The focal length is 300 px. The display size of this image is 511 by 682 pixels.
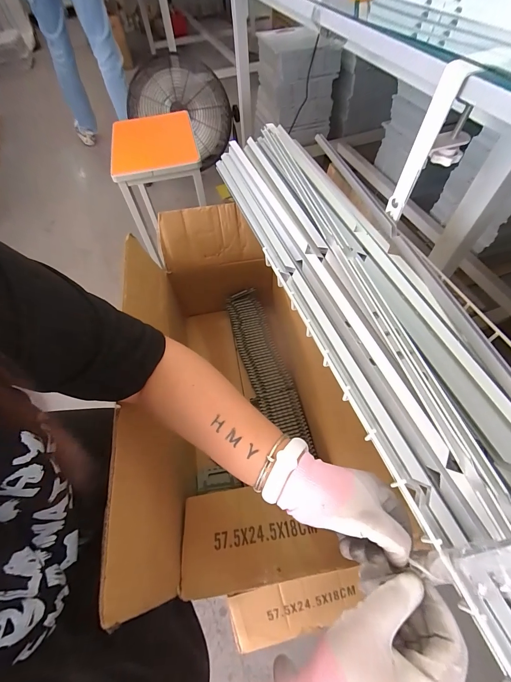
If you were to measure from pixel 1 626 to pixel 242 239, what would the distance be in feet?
2.044

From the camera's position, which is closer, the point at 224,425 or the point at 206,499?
the point at 224,425

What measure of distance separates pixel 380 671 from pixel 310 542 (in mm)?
206

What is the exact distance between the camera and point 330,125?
4.368 ft

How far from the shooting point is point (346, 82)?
1179 mm

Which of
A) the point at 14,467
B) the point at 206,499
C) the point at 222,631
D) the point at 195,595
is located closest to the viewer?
the point at 14,467

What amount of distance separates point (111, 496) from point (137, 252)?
1.390 ft

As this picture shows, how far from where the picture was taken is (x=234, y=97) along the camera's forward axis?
2.051 m

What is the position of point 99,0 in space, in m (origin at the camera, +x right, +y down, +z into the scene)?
(-0.648, -1.412, 1.227)

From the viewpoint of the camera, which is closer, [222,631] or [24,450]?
[24,450]

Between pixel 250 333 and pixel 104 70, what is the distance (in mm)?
1594

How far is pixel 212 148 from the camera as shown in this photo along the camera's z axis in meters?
1.376

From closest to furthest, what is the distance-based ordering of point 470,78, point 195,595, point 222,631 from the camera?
point 470,78
point 195,595
point 222,631

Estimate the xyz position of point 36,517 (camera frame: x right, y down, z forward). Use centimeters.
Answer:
(-20.9, 16.8, 28.2)

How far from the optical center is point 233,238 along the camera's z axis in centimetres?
64.5

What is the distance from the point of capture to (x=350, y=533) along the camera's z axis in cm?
26.3

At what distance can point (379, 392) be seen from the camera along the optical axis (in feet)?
0.991

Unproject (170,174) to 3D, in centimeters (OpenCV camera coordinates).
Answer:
(-22.7, -44.3, 79.0)

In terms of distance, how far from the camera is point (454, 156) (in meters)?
0.343

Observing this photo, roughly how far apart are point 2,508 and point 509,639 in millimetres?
398

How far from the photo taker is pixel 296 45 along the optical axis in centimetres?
106.8

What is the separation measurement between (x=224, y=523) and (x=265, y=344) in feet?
1.266

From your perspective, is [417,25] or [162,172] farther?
[162,172]
